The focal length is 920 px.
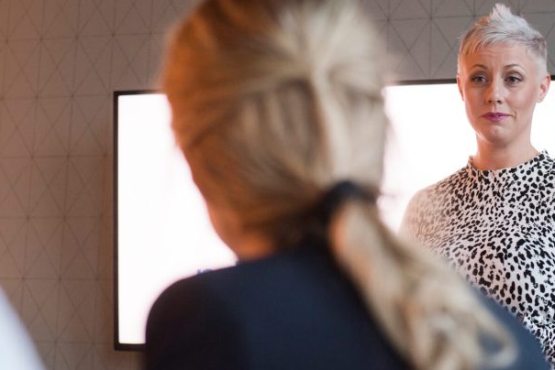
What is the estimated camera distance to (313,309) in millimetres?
768

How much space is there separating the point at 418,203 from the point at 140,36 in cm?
197

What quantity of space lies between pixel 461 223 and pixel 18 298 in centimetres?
243

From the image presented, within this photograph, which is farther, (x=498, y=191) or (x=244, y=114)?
(x=498, y=191)

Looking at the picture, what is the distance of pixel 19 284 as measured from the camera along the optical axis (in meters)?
3.98

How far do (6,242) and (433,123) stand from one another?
1925 millimetres

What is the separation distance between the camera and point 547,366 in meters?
0.90

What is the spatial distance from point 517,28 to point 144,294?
75.7 inches

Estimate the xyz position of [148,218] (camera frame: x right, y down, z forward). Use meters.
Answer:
(-0.50, 0.13, 3.58)

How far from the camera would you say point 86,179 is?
3.89 metres

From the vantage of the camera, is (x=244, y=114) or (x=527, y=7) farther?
(x=527, y=7)

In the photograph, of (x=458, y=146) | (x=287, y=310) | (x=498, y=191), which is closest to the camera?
(x=287, y=310)

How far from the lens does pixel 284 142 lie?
0.84 m

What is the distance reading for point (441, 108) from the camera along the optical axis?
329cm

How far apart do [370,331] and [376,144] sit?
0.65ft

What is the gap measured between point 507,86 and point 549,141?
1.04m

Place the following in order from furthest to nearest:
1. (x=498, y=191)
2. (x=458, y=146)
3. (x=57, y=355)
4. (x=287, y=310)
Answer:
(x=57, y=355) > (x=458, y=146) > (x=498, y=191) > (x=287, y=310)

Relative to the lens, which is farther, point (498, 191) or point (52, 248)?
point (52, 248)

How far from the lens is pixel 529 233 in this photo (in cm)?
199

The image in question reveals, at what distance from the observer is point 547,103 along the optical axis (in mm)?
3183

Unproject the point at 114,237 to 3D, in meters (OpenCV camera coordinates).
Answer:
(-0.63, 0.20, 3.61)

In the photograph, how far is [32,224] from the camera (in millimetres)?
3980

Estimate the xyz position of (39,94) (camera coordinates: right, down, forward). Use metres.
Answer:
(-1.02, -0.39, 4.02)
